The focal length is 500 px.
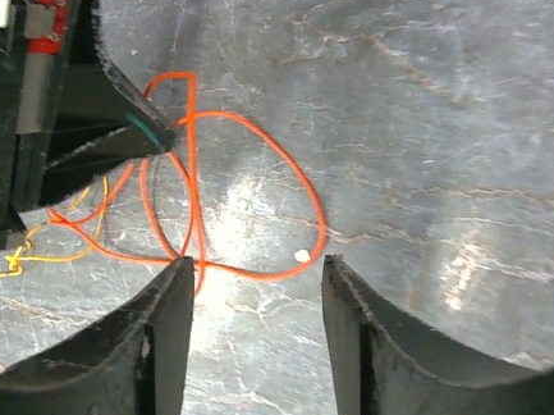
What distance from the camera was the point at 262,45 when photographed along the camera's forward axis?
0.238m

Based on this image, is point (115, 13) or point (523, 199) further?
point (115, 13)

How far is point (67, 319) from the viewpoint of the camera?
279 mm

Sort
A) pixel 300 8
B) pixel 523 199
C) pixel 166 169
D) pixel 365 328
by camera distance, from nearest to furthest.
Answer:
pixel 365 328, pixel 523 199, pixel 300 8, pixel 166 169

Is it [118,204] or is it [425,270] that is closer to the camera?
[425,270]

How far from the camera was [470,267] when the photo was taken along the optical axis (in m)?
0.219

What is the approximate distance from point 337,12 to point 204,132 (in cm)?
8.5

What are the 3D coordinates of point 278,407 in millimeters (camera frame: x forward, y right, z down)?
(247, 1, 99)

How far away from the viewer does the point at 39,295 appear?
28.3cm

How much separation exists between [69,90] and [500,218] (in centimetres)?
17.8

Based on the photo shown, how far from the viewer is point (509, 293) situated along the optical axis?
0.708 ft

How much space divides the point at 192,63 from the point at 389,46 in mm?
96

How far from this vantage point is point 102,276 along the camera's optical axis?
270mm

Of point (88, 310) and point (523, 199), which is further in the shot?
point (88, 310)

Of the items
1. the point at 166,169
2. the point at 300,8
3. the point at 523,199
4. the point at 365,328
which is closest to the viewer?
the point at 365,328

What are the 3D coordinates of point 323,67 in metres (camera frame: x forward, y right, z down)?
(0.231, 0.021, -0.065)

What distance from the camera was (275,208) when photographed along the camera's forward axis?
242 mm

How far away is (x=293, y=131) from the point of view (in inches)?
9.33

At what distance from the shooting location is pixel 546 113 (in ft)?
0.682

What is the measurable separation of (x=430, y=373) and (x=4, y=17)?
0.116 meters

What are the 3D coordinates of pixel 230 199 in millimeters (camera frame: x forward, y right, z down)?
(248, -23, -4)

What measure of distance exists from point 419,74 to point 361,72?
0.025 m

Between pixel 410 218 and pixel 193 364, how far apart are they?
0.133 metres
